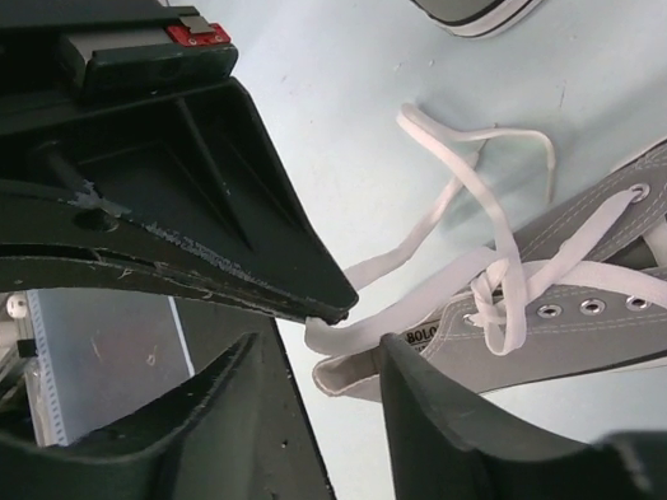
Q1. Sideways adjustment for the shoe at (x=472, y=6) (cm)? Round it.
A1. Estimate: 8 centimeters to the right.

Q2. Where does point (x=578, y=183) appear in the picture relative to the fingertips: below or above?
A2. In the picture, point (x=578, y=183) is above the fingertips.

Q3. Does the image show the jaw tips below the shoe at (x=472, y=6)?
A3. Yes.

